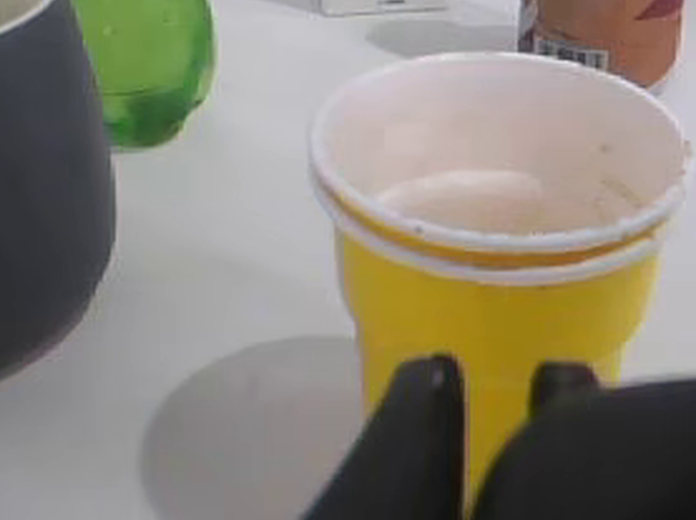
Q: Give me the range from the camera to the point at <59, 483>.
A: Close to 275 mm.
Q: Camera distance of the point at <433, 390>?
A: Roughly 110 mm from the viewpoint.
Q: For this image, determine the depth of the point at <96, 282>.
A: I'd say 316 mm.
